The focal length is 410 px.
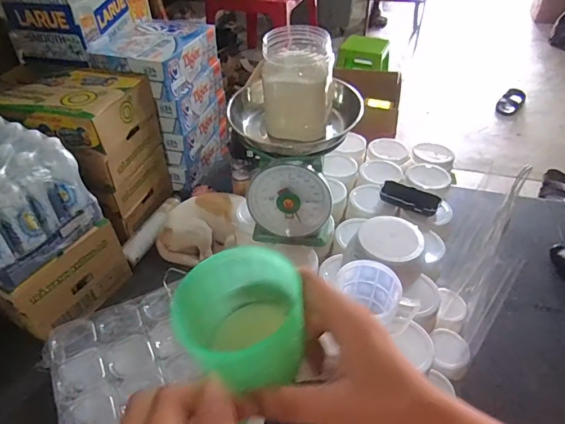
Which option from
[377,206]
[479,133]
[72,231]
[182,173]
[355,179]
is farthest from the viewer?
[479,133]

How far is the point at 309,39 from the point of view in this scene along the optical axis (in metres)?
0.579

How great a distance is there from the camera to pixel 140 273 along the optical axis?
3.909ft

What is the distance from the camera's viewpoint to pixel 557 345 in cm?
102.1

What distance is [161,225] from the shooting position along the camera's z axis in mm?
1223

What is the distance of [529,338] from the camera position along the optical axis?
1016 mm

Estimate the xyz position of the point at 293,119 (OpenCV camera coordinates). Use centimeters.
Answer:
(1.6, -13.2, 58.0)

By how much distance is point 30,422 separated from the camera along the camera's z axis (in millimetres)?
942

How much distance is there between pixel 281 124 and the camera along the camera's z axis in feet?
1.903

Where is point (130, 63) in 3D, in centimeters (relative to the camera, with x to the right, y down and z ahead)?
(-44.6, -43.2, 118.6)

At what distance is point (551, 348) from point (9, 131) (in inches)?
55.28

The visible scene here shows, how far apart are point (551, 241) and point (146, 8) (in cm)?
153.8

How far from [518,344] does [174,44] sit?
1.275 meters

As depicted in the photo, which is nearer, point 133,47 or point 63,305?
point 63,305

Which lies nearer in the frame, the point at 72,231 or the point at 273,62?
the point at 273,62

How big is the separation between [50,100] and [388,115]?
1.276 meters

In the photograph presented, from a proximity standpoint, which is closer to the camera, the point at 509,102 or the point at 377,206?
the point at 377,206

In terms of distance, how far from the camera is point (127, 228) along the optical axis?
121.5cm

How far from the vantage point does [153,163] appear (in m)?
1.314

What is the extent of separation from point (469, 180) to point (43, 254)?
150.9cm

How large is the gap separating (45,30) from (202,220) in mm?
726

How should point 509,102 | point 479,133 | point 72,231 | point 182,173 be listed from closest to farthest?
point 72,231, point 182,173, point 479,133, point 509,102

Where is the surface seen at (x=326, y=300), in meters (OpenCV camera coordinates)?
(0.029, 0.059, 0.271)
